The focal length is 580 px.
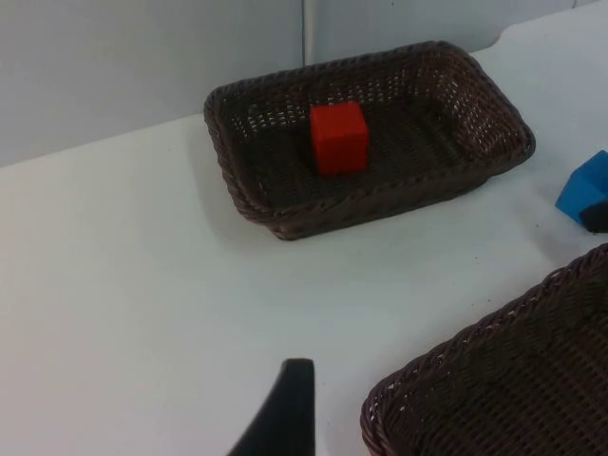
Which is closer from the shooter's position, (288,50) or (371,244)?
(371,244)

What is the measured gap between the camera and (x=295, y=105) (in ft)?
2.063

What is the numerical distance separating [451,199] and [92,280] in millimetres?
361

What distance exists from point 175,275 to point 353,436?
221 mm

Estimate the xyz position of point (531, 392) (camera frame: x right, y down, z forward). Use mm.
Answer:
(177, 122, 466)

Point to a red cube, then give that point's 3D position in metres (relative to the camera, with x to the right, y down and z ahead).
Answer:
(339, 137), at (0.030, -0.098, 0.561)

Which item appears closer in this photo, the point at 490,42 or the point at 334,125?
the point at 334,125

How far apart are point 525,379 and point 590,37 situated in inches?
20.22

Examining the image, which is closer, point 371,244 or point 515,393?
point 515,393

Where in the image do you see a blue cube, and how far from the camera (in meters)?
[580, 186], 0.558 meters

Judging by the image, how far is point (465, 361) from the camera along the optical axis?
1.441ft

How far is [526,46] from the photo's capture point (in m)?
0.755

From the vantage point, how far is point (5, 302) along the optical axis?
20.98 inches

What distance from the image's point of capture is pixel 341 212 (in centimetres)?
52.1

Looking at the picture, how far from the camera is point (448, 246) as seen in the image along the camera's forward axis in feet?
1.855

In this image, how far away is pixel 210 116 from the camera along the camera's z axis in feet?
1.893

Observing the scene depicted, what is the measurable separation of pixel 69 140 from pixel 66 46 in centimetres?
11.4

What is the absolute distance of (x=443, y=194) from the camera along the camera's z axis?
577 millimetres

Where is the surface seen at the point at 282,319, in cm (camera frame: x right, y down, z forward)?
(-2.3, 7.2, 51.9)
